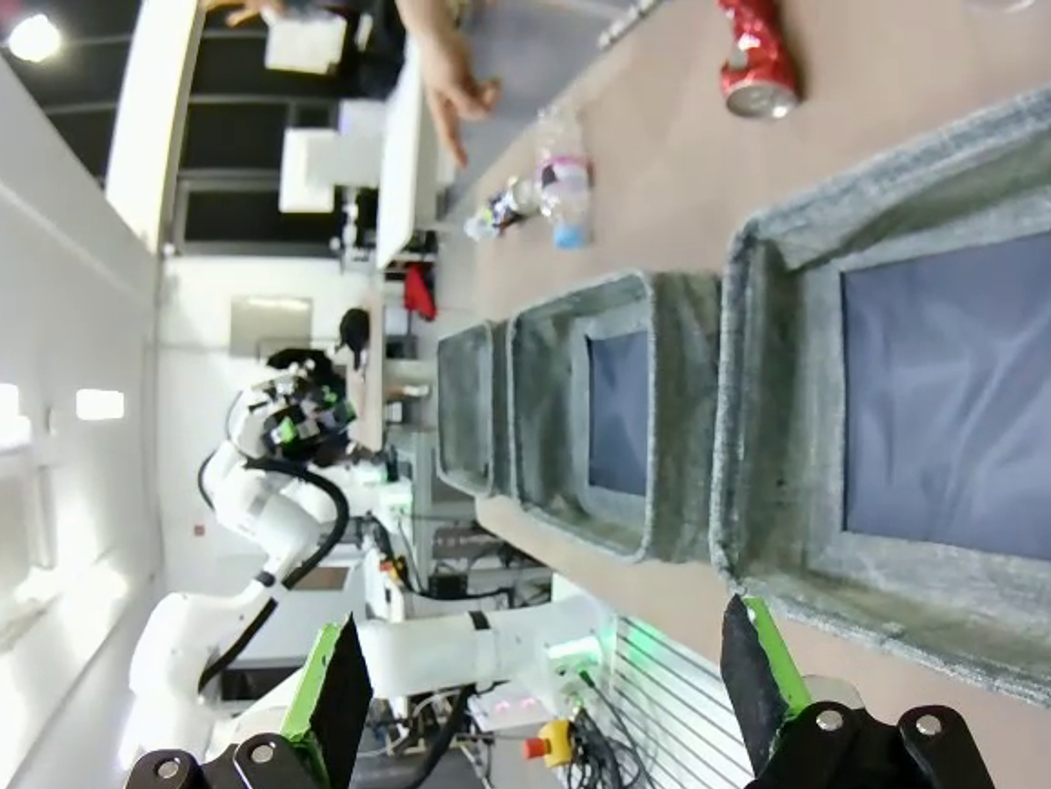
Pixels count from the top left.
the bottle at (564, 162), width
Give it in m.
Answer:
0.058 m
